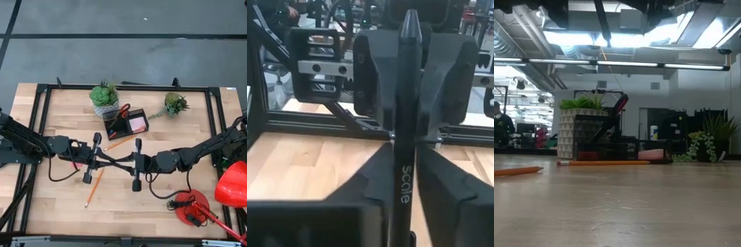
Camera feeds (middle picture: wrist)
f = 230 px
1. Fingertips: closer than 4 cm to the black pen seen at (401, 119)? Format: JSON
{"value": true}
